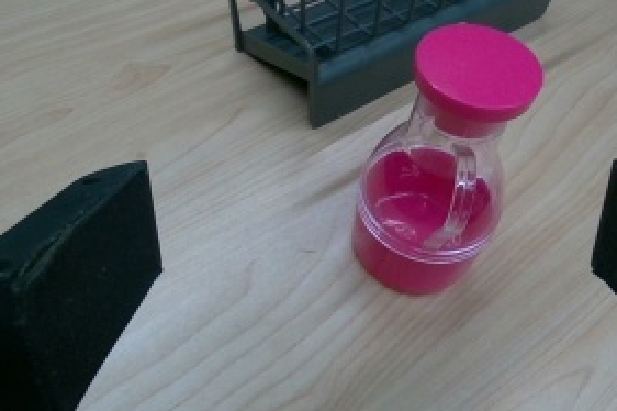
Q: How far is the pink bottle at (429, 192) from where the picture was taken? (in centimetres)
A: 18.6 centimeters.
Q: What's the actual width across the pink bottle at (429, 192)? (in centimetres)
A: 5.1 centimeters.
Q: Distance from the round pink lid at (479, 69) to the pink bottle at (429, 192)? (in centimetres)
A: 5.2 centimeters.
